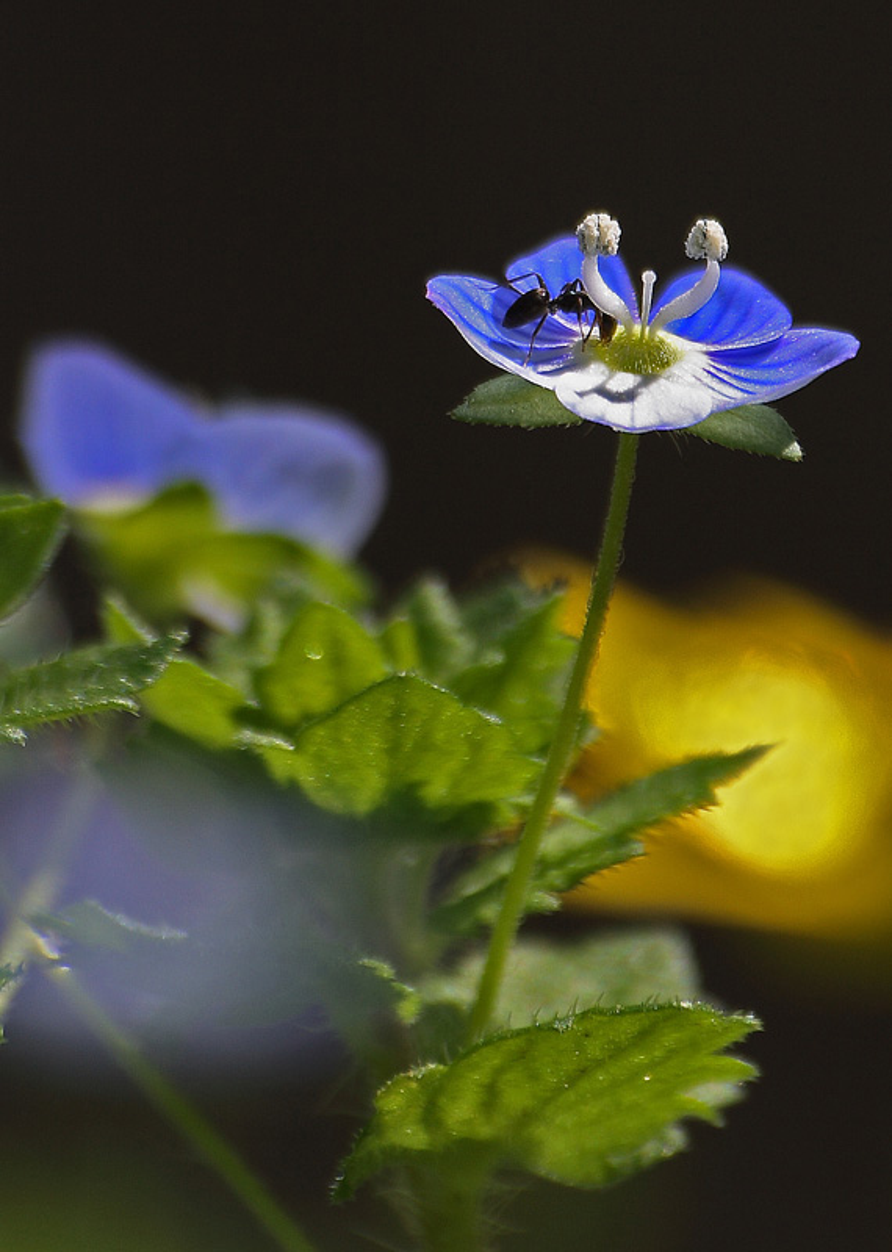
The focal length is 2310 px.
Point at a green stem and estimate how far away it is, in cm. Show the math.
Location: (562, 739)
Endpoints: (473, 1039), (637, 438)
Apparent size = √((637 - 473)² + (1039 - 438)²) = 623 px
Actual size ≈ 1.4 cm
Depth = focal length × actual size / apparent size = 2310 × 1.4 / 623 = 5.2 cm
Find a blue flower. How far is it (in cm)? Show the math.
Location: (637, 345)
Endpoints: (428, 295), (853, 354)
Apparent size = √((853 - 428)² + (354 - 295)²) = 429 px
Actual size ≈ 1.1 cm
Depth = focal length × actual size / apparent size = 2310 × 1.1 / 429 = 5.9 cm
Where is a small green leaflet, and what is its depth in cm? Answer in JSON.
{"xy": [564, 1096], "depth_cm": 5.3}
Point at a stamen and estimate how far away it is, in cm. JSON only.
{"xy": [704, 288], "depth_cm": 5.8}
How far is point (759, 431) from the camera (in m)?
0.053
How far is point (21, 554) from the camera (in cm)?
5.3
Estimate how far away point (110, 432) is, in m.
0.084
